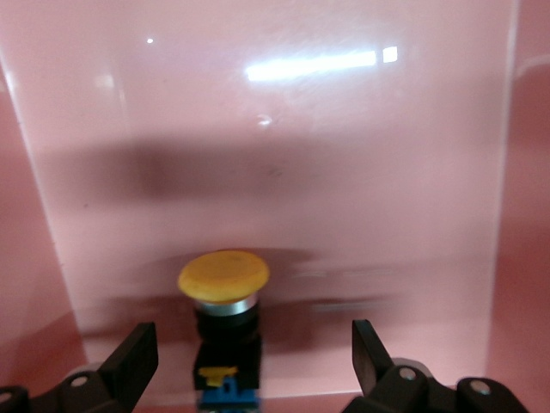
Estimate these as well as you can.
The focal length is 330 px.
How far into the scene is pixel 250,332, counting from the camera? Answer in cm. Digits only.
14.9

The button is how far from the camera? Answer in cm. Digits only.
13.7

